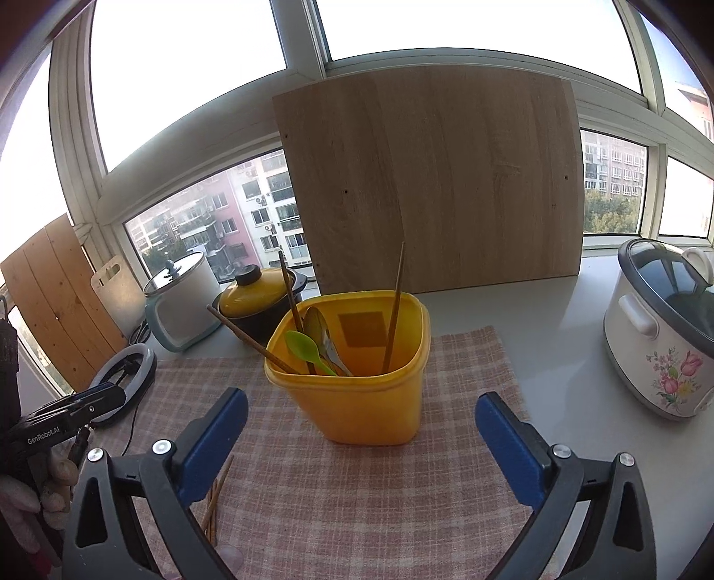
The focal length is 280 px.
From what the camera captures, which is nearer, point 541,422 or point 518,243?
point 541,422

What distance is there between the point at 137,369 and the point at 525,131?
94.1cm

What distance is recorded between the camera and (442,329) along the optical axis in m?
0.43

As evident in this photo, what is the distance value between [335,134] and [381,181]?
0.365ft

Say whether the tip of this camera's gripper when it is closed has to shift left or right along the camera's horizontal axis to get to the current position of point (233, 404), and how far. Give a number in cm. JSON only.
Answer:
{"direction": "left", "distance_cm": 4.9}

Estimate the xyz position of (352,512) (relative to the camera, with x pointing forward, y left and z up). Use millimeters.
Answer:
(229, 7, -211)

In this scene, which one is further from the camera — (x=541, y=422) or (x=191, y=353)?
(x=191, y=353)

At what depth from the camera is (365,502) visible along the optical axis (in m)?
0.24

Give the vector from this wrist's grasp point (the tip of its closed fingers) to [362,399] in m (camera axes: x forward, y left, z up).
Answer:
(0.081, -0.001, -0.034)

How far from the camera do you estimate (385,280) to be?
50.9 centimetres

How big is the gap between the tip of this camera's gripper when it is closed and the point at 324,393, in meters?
0.09

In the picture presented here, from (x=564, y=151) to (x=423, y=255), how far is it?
0.36 metres

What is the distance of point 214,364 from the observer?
461 mm

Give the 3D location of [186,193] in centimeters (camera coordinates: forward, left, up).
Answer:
(54.5, 43.6, 29.3)

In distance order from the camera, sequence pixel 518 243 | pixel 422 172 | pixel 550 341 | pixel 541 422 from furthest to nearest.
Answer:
pixel 518 243, pixel 422 172, pixel 550 341, pixel 541 422

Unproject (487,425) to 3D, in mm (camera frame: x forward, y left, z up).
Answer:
(93, -50, -45)

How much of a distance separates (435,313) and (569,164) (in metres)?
0.40

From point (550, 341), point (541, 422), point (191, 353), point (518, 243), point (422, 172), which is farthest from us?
point (191, 353)

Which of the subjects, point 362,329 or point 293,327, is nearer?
point 293,327

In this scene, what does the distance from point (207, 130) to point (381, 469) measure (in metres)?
0.64

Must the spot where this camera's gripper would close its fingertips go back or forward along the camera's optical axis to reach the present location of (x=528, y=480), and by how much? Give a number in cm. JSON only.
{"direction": "back", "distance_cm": 7.0}

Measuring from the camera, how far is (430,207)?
1.412 feet

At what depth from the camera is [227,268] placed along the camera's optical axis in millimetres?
677

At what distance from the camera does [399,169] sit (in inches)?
15.90

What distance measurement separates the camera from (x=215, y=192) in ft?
1.80

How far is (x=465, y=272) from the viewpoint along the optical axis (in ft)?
1.59

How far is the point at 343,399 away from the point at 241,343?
0.36 m
